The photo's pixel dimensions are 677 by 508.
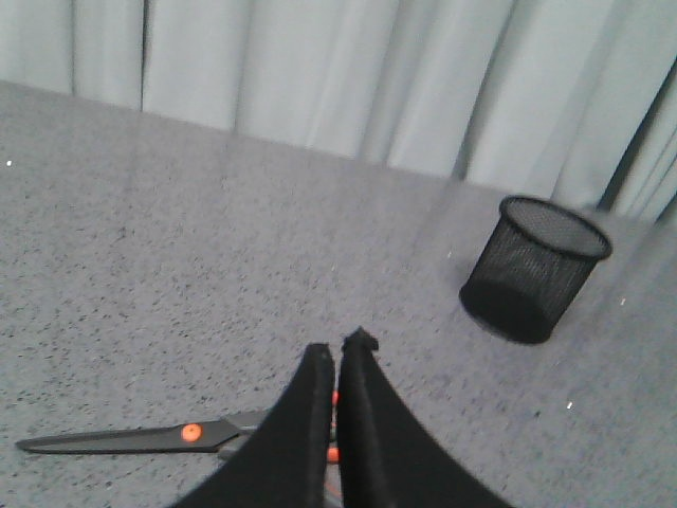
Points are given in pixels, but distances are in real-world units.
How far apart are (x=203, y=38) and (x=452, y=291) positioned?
1.222 feet

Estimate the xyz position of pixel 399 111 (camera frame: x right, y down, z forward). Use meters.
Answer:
(0.075, -0.152, 0.655)

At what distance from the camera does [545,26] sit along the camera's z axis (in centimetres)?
60.8

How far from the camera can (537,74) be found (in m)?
0.635

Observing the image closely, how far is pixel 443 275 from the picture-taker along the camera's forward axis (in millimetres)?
488

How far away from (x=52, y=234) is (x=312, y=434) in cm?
37.2

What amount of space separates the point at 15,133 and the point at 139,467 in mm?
366

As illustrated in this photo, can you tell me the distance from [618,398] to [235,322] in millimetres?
298

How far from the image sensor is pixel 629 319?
1.689ft

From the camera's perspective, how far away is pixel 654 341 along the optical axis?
49.2cm

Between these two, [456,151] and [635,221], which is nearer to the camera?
[456,151]

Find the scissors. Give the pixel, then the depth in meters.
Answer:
(160, 434), 0.272 meters

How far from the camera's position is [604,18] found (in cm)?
59.9

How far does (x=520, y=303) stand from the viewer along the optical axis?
420mm

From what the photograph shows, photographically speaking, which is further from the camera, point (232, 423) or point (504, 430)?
point (504, 430)

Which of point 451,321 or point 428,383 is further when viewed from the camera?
point 451,321

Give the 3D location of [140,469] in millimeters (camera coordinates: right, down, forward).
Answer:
(-98, 117, 260)

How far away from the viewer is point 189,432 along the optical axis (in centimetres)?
27.3
